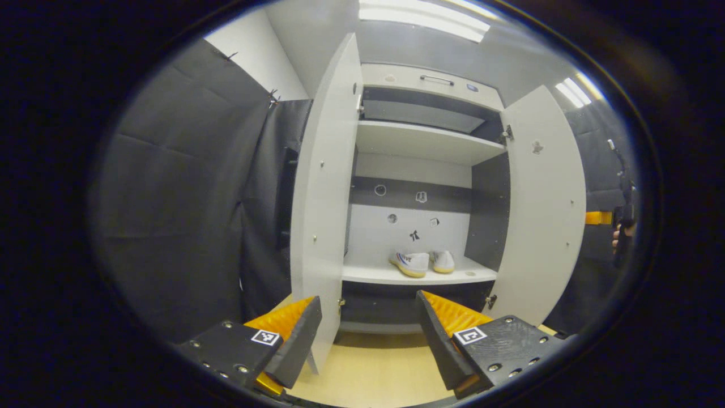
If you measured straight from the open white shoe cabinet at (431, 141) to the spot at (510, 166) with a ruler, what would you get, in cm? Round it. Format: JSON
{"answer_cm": 29}
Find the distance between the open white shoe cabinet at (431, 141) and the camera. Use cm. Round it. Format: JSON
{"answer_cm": 53}
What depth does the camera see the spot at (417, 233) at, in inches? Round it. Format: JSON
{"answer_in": 29}
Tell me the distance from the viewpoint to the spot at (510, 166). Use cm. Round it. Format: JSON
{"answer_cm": 42}
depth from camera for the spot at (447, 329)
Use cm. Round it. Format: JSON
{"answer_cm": 7}
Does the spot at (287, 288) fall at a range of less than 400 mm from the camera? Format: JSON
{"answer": false}
